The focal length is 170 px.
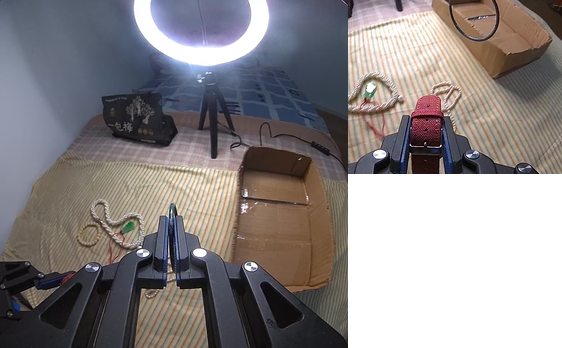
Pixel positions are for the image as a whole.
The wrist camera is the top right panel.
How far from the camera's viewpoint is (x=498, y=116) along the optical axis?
26.8cm

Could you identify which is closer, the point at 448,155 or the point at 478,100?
the point at 448,155

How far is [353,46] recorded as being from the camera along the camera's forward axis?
0.956 ft

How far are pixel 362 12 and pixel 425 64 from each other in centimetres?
24.0

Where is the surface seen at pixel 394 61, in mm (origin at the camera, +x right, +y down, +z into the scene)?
(-106, -44, 291)

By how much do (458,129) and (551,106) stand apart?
19.1 centimetres

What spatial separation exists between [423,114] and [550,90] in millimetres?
306

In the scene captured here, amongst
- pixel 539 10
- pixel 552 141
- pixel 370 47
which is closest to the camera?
pixel 552 141

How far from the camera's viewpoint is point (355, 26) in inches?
13.02

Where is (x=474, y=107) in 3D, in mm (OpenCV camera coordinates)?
(31, 31, 270)

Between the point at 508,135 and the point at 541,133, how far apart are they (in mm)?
68

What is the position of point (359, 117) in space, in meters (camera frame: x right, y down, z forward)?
(-0.135, 0.045, 0.221)

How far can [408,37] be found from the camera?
0.33 meters

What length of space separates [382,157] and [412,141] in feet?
0.09

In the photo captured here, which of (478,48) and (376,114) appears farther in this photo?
(478,48)

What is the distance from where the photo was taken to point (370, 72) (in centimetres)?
26.8

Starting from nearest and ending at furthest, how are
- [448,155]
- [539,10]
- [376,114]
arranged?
1. [448,155]
2. [376,114]
3. [539,10]

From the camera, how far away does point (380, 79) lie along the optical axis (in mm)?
263

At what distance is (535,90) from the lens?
12.38 inches

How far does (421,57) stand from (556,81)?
0.30m

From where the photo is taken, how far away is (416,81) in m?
0.28

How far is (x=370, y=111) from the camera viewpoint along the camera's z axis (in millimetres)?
229

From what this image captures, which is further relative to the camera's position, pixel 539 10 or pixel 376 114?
pixel 539 10
